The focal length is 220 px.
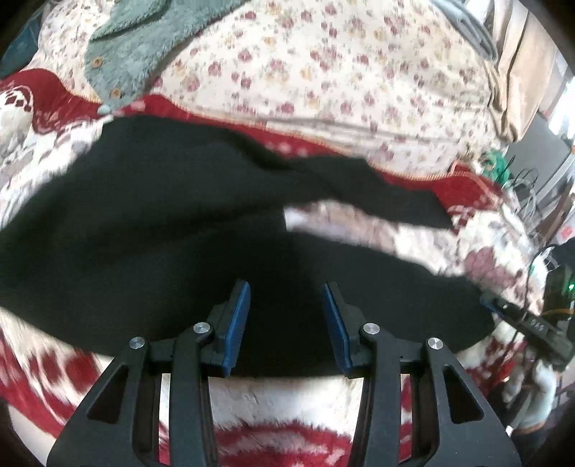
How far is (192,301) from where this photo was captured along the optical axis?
12.7 centimetres

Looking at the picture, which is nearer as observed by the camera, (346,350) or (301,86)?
(346,350)

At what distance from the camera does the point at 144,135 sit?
0.189m

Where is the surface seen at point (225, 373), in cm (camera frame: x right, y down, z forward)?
(-2.1, 4.9, 6.6)

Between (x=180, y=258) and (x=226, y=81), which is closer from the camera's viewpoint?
(x=180, y=258)

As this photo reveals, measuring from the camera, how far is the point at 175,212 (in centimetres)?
15.0

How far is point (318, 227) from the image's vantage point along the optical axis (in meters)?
0.223

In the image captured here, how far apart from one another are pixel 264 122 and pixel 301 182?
0.234 meters

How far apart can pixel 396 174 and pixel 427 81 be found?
284 millimetres

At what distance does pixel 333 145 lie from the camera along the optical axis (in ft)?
1.351

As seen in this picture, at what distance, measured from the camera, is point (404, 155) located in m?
0.436

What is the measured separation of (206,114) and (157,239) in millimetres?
312

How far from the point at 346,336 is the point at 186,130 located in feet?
0.829

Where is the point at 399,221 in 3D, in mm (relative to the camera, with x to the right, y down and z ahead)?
(165, -19, 288)

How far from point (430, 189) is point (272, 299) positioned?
50.6cm

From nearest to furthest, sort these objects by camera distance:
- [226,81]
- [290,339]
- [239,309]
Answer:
[239,309] → [290,339] → [226,81]

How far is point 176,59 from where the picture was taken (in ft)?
0.919

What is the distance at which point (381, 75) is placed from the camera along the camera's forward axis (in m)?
0.369

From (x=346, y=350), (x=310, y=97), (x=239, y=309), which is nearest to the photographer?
(x=346, y=350)

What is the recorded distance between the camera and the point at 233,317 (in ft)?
0.286

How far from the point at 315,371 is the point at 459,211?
1.606 ft

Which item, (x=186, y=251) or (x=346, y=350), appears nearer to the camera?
(x=346, y=350)

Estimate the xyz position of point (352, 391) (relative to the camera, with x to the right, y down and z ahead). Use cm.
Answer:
(5.3, 12.1, 13.5)
